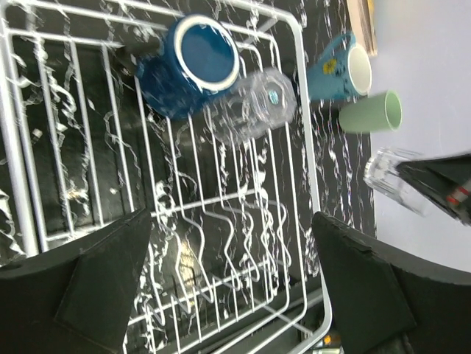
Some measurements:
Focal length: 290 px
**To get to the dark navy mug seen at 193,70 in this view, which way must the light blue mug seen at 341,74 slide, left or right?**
left

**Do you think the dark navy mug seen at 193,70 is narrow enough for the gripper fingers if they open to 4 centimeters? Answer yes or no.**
no

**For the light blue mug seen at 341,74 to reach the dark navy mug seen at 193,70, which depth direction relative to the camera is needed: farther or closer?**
closer

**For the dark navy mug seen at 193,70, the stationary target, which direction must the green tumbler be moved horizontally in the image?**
left

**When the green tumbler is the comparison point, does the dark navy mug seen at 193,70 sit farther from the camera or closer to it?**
closer

